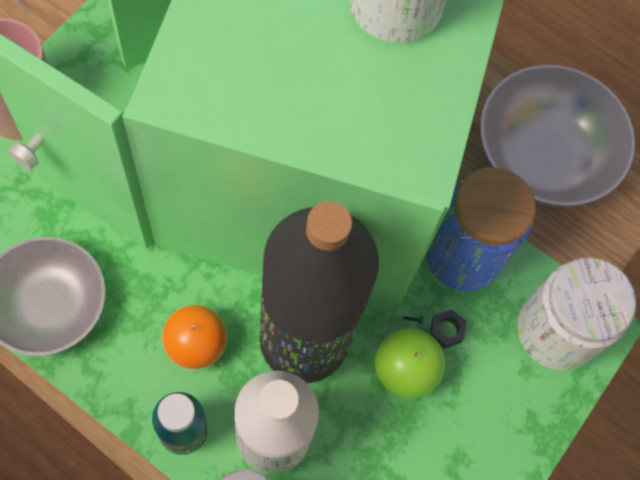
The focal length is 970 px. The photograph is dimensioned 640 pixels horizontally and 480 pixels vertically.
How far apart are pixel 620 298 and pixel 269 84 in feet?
1.225

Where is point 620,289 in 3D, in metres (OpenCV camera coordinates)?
(0.269, 0.044, 0.867)

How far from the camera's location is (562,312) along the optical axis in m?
0.856

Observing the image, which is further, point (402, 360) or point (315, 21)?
point (402, 360)

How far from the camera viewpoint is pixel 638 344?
1.638 metres

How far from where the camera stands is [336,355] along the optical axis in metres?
0.857

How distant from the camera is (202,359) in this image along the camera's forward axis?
891 mm

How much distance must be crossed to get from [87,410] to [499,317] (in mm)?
411

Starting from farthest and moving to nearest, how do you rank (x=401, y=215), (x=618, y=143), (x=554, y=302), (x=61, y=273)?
(x=618, y=143) → (x=61, y=273) → (x=554, y=302) → (x=401, y=215)

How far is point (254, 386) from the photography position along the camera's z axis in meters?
0.791

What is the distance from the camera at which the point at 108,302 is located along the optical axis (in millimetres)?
947

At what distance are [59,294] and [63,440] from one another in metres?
0.647

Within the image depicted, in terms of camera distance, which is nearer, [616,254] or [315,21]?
[315,21]

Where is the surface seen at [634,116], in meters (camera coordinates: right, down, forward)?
(0.583, -0.229, 1.795)

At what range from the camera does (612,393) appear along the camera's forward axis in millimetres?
1605

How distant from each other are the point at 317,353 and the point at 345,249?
0.169 m

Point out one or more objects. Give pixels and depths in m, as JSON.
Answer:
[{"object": "jar", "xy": [576, 313], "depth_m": 0.856}, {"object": "bottle", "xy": [315, 289], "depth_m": 0.698}]

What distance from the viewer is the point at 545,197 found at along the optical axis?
1005 millimetres
